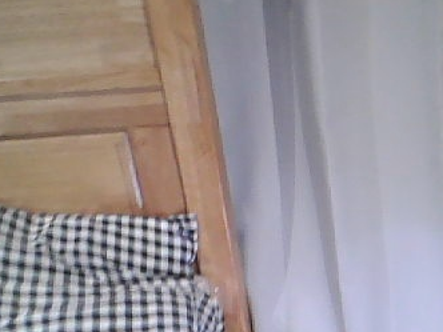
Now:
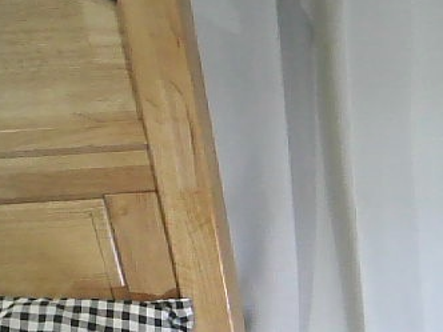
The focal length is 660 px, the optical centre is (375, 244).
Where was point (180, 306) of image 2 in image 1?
[188, 220]
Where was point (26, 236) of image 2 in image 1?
[63, 163]
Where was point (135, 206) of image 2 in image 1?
[151, 137]
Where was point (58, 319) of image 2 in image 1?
[91, 229]
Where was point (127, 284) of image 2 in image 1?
[144, 203]
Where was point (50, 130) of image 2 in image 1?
[84, 75]
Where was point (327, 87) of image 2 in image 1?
[302, 44]
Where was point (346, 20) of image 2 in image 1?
out of view
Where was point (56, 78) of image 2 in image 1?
[91, 33]
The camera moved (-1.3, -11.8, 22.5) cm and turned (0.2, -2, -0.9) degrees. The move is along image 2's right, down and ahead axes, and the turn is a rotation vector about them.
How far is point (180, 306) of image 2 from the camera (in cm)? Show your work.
Match in image 1: (188, 220)
Lens distortion: small
Corrected for the turn = (188, 220) rotated by (-0.2, 2, 0.9) degrees = (213, 220)
Parallax in y = 220 − 306 = -86 px
Pixels from centre = 220 − 244 = -24 px
Depth = (focal length × move down − pixels from centre × move ahead) / parallax = (660 × (-11.8) − (-24) × 22.5) / (-86) = (-7788 − (-540)) / (-86) = -7248 / (-86) = 84.3 cm
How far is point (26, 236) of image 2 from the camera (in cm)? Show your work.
Match in image 1: (63, 163)
Lens distortion: small
Corrected for the turn = (63, 163) rotated by (-0.2, 2, 0.9) degrees = (92, 162)
Parallax in y = 162 − 236 = -74 px
Pixels from centre = 162 − 244 = -82 px
Depth = (focal length × move down − pixels from centre × move ahead) / parallax = (660 × (-11.8) − (-82) × 22.5) / (-74) = (-7788 − (-1845)) / (-74) = -5943 / (-74) = 80.3 cm
